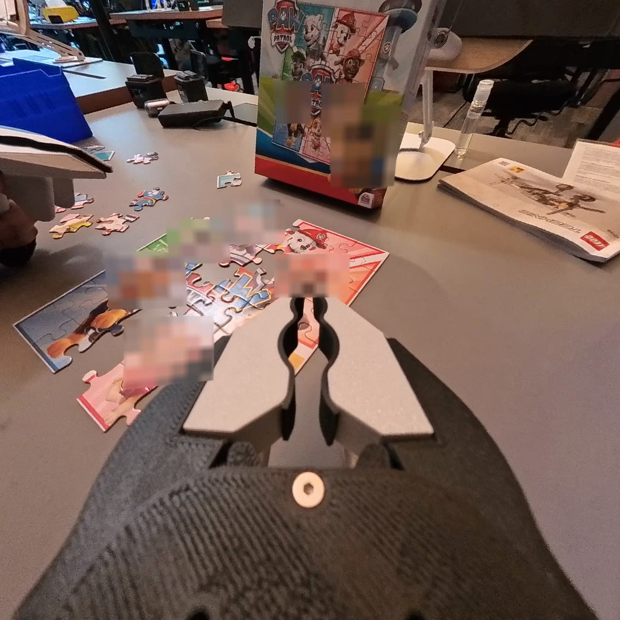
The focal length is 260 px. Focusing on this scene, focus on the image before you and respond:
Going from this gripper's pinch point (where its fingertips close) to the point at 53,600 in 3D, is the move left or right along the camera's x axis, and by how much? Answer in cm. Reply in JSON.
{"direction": "left", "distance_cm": 4.0}

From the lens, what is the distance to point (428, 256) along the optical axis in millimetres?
264

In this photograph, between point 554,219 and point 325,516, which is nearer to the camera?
point 325,516

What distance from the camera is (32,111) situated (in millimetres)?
440

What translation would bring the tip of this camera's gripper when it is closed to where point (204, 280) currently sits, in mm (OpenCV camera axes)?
(-104, -15, 102)

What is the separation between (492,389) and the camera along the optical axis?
6.98 inches

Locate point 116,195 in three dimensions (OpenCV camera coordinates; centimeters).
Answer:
(-27.2, -16.1, 36.6)

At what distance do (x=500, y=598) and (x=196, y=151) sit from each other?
571 mm

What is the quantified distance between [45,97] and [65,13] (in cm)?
442.3

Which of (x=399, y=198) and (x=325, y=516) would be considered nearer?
(x=325, y=516)

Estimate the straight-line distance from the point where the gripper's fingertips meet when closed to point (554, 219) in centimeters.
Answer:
30.5

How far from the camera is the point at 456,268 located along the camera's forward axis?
25.2cm

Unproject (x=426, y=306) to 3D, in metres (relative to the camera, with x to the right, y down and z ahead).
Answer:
(0.100, -0.003, 0.224)

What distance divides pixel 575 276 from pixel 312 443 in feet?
0.915

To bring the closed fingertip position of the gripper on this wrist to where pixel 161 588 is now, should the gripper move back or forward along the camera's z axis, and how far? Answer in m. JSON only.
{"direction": "back", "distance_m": 0.114}

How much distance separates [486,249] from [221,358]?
290mm

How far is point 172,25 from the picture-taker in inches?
77.97

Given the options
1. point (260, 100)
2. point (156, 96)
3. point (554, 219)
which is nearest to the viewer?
point (554, 219)

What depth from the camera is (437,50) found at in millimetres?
252

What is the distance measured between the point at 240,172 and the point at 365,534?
0.451m

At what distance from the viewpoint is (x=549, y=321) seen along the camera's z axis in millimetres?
210

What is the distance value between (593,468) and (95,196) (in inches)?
22.44

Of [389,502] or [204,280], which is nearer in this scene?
[389,502]

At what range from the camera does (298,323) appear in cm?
21.6

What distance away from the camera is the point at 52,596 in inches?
1.60

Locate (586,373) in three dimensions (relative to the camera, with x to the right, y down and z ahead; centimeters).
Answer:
(19.3, 4.5, 18.2)

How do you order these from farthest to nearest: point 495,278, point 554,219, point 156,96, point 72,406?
point 156,96, point 554,219, point 495,278, point 72,406
